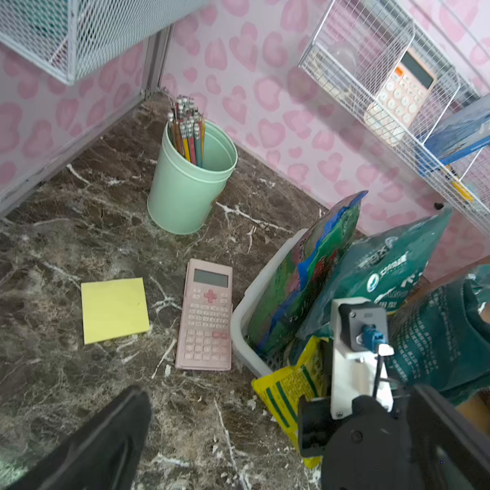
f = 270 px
which one's closer to the fingertips, the yellow sticky note or the yellow printed fertilizer bag @ (299, 380)? Return JSON. -> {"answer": "yellow printed fertilizer bag"}
Out of the white basket @ (68, 36) and the pink calculator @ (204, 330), which is closer to where the gripper's fingertips are? Return JSON. -> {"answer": "white basket"}
